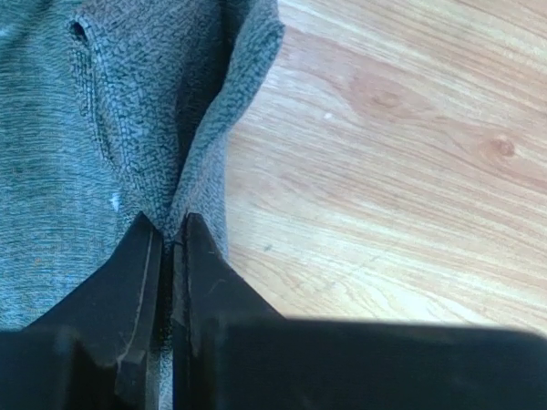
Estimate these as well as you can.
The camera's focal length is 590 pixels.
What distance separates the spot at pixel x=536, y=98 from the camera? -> 207 mm.
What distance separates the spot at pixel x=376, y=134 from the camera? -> 203 mm.
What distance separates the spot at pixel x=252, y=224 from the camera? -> 212 mm.
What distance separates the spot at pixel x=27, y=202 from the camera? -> 162 mm.
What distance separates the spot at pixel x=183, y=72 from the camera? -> 118 mm.
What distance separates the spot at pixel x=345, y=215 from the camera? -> 216 mm.
